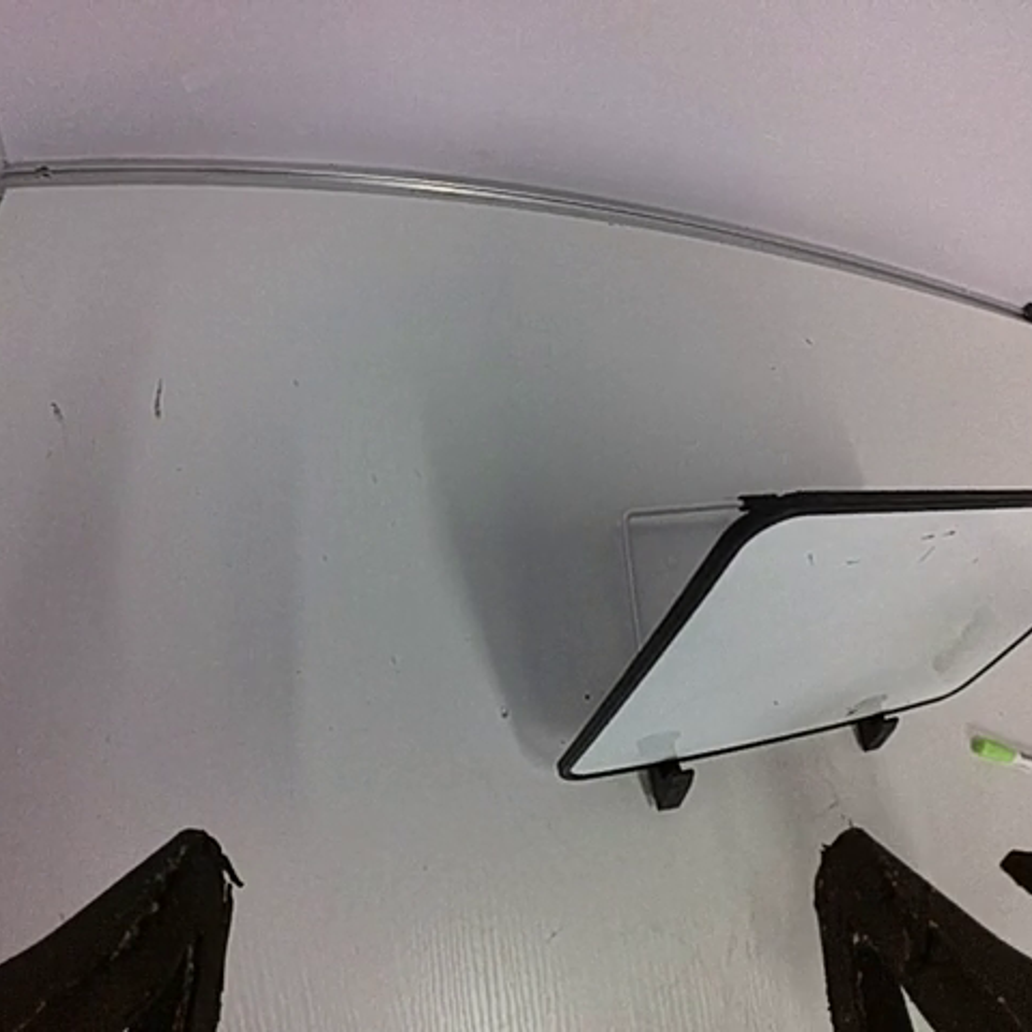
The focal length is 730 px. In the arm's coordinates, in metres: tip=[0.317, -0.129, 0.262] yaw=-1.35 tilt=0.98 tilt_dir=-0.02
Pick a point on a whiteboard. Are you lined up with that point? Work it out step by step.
Whiteboard: pixel (846, 607)
Going straight down, the gripper lands at: (352, 860)
Error right in the picture ~ 0.159 m
Error up in the picture ~ 0.089 m
Picture right, in the arm's axes = (cos(yaw), sin(yaw)) = (cos(-1.35), sin(-1.35)) = (0.219, -0.976)
Picture up, in the arm's axes = (-sin(yaw), cos(yaw)) = (0.976, 0.219)
Move = error right * picture right + error up * picture up = 0.159 * (0.219, -0.976) + 0.089 * (0.976, 0.219) = (0.122, -0.136) m
New position = tip + move = (0.317, -0.129) + (0.122, -0.136) = (0.439, -0.265) m
Length of the move = sqrt(0.122**2 + (-0.136)**2) = 0.183 m
Lined up (within 0.02 m)? 0.183 >= 0.02, so no
